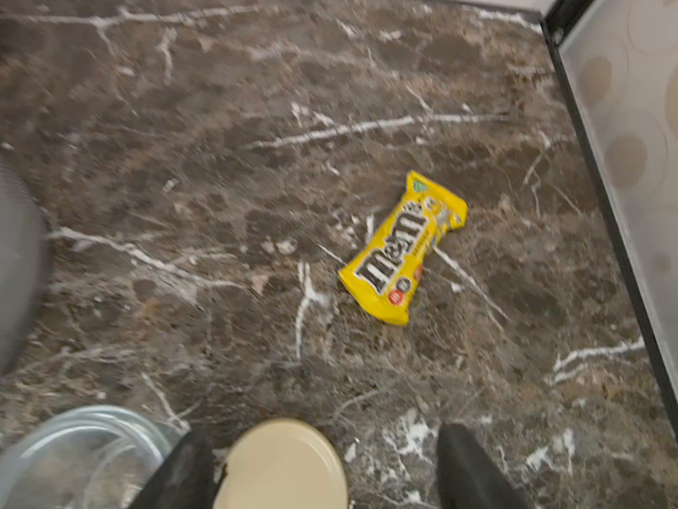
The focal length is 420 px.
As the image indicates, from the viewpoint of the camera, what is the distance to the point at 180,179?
346mm

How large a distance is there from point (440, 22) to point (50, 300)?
0.47 m

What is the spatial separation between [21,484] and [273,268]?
0.623 feet

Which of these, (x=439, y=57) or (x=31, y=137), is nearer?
(x=31, y=137)

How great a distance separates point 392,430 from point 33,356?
0.817 ft

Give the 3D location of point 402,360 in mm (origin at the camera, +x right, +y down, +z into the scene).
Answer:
(47, 73, 325)

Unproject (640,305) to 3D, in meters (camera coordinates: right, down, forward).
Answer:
(0.287, 0.043, 0.414)

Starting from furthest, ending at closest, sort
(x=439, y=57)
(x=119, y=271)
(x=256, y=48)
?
(x=439, y=57) > (x=256, y=48) > (x=119, y=271)

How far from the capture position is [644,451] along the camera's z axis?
332 millimetres

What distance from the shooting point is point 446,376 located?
32.6 centimetres

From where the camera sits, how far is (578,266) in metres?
0.38

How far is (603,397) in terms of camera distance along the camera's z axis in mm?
342

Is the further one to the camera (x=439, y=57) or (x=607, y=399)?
(x=439, y=57)

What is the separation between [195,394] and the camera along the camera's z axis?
292 mm

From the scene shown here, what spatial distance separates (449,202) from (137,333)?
0.865 feet

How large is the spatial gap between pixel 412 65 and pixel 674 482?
398 mm

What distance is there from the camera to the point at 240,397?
29.6 centimetres

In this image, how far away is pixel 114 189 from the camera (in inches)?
13.11

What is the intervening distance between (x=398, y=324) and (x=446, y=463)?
240 millimetres

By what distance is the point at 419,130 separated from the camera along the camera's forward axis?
409mm

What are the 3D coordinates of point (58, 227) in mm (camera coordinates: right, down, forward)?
(-217, -20, 314)

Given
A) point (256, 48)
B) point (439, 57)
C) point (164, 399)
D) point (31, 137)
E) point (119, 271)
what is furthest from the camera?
point (439, 57)

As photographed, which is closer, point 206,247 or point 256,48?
point 206,247
